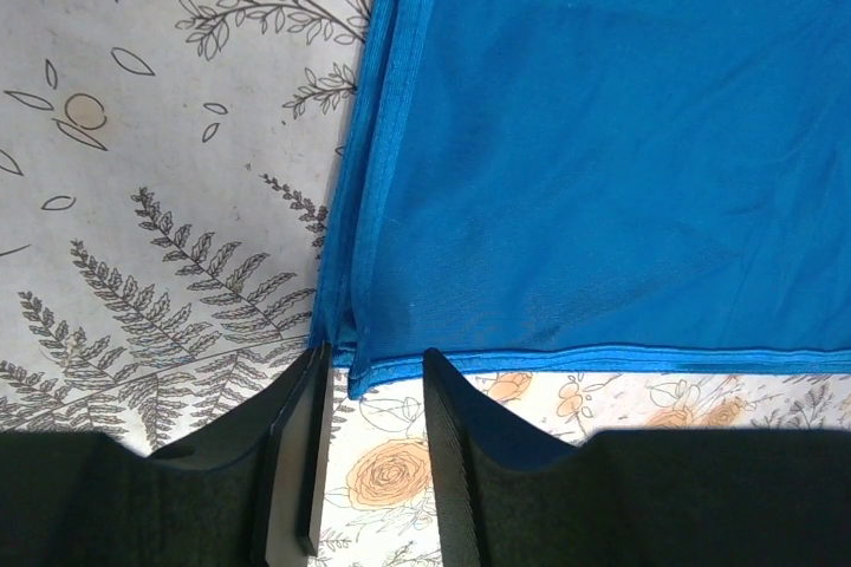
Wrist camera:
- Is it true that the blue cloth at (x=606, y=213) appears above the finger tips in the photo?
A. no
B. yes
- B.
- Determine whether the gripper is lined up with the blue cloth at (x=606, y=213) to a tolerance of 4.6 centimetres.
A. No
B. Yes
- A.
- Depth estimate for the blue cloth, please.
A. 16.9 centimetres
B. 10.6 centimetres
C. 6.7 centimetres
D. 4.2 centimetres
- A.
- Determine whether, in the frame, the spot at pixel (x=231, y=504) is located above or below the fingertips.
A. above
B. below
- B.
